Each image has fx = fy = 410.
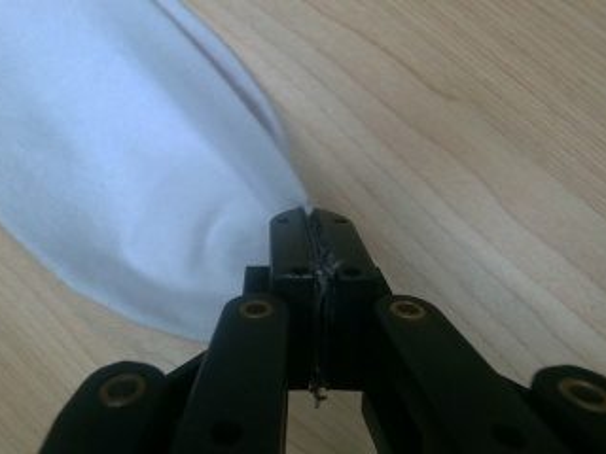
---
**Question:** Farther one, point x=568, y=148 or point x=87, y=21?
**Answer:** point x=568, y=148

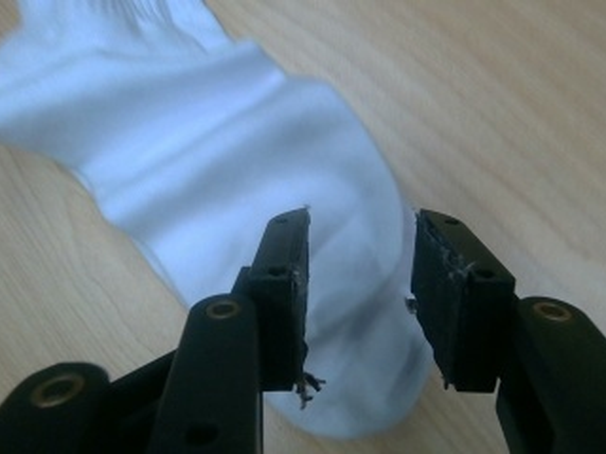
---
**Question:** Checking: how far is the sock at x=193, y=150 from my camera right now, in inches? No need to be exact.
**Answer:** 6

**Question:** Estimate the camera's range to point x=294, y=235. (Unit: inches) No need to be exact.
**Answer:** 4

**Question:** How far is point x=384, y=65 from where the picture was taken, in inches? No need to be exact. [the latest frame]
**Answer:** 6

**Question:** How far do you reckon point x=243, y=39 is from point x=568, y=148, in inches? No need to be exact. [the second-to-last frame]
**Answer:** 5

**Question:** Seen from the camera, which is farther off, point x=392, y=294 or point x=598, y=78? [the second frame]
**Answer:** point x=598, y=78

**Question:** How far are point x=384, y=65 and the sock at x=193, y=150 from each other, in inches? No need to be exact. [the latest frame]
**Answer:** 3

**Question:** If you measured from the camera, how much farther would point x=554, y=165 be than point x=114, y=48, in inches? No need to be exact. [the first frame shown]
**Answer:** 1

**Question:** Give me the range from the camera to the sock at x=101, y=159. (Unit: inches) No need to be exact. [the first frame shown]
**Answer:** 4

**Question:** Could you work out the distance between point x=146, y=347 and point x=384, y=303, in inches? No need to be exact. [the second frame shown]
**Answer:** 3

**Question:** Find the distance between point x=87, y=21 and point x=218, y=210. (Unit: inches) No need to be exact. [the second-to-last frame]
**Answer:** 3

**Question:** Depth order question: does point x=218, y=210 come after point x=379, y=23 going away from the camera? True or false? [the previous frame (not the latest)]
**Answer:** False.

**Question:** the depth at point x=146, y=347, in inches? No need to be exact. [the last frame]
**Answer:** 6

